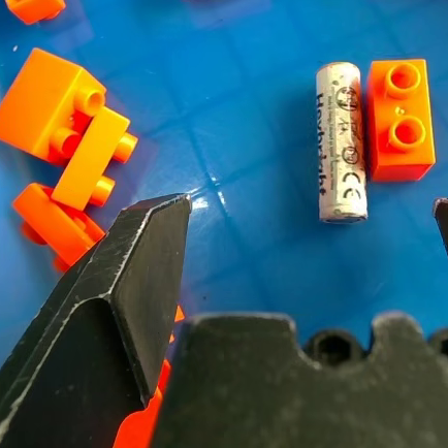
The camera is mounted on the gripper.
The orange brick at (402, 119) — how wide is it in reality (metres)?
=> About 0.018m.
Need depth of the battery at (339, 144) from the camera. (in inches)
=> 4.7in from the camera.
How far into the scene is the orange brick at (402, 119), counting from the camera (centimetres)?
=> Looks like 11.7cm.
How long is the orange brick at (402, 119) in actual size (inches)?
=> It's about 1.4in long.
